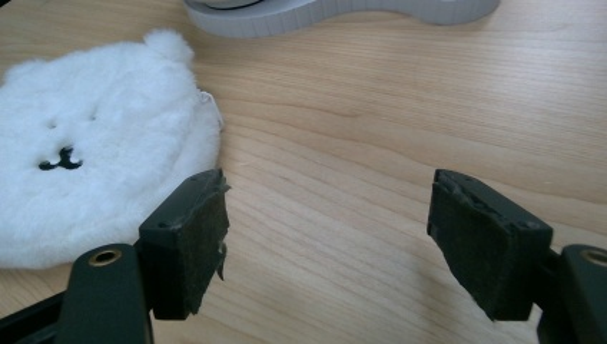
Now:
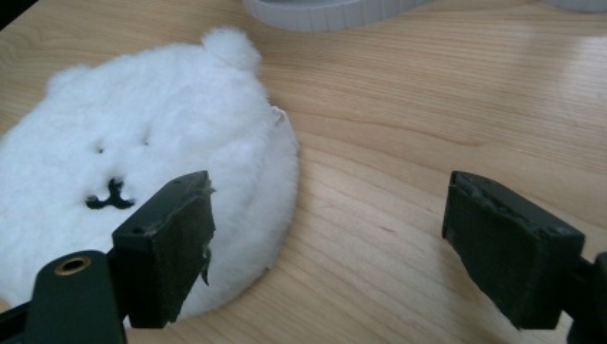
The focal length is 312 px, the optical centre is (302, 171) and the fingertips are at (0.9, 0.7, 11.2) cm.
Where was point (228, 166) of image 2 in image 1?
[159, 130]
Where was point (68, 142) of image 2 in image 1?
[24, 120]
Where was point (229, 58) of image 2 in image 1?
[166, 52]
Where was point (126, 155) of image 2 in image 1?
[76, 127]
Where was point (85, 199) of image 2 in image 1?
[38, 163]
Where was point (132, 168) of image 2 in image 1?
[81, 137]
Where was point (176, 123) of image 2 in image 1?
[119, 101]
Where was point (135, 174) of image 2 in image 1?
[83, 141]
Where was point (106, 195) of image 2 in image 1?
[57, 160]
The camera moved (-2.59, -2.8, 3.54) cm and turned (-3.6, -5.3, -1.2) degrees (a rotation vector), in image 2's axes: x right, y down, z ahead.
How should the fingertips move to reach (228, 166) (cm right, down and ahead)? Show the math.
In image 1: (159, 130)
Lens distortion: small
With the camera's turn undone = (159, 130) rotated by (3.6, 5.3, 1.2) degrees = (192, 109)
Disparity in y = 109 - 166 = -57 px
Pixels from centre = 109 - 171 = -62 px
Depth = (focal length * move down - pixels from centre * move ahead) / disparity = (312 * (-2.8) - (-62) * 3.54) / (-57) = (-873.6 - (-219.48)) / (-57) = -654.12 / (-57) = 11.5 cm
Right of the camera = (x - centre x) * depth / focal length = (228 - 302) * 11.5 / 312 = -2.7 cm
Down from the camera = (y - centre y) * depth / focal length = (166 - 171) * 11.5 / 312 = -0.2 cm
Offset = (right, down, depth) - fingertips = (-2.7, -0.2, 11.5) - (0.9, 0.7, 11.2) = (-3.6, -0.9, 0.3) cm
If I closed now, would that point be between the fingertips? maybe
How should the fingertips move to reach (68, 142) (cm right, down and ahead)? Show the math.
In image 1: (24, 120)
Lens distortion: small
With the camera's turn undone = (24, 120) rotated by (3.6, 5.3, 1.2) degrees = (70, 99)
Disparity in y = 99 - 142 = -43 px
Pixels from centre = 99 - 171 = -72 px
Depth = (focal length * move down - pixels from centre * move ahead) / disparity = (312 * (-2.8) - (-72) * 3.54) / (-43) = (-873.6 - (-254.88)) / (-43) = -618.72 / (-43) = 14.4 cm
Right of the camera = (x - centre x) * depth / focal length = (68 - 302) * 14.4 / 312 = -10.8 cm
Down from the camera = (y - centre y) * depth / focal length = (142 - 171) * 14.4 / 312 = -1.3 cm
Offset = (right, down, depth) - fingertips = (-10.8, -1.3, 14.4) - (0.9, 0.7, 11.2) = (-11.7, -2.0, 3.2) cm
If I closed now, would that point be between the fingertips? no
